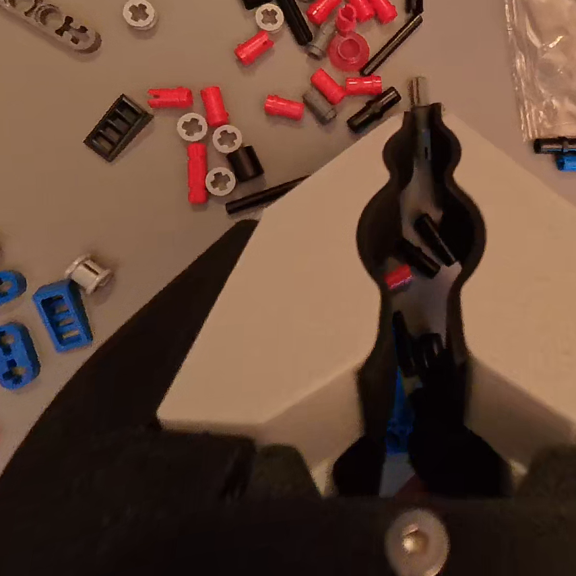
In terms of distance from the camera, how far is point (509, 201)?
91 millimetres

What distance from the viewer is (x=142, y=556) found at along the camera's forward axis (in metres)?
0.059

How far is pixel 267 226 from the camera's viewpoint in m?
0.096

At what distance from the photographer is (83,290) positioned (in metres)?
0.157

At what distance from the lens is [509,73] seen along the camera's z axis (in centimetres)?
14.1

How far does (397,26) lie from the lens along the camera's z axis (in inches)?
5.54

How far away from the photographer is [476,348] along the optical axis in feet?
0.235
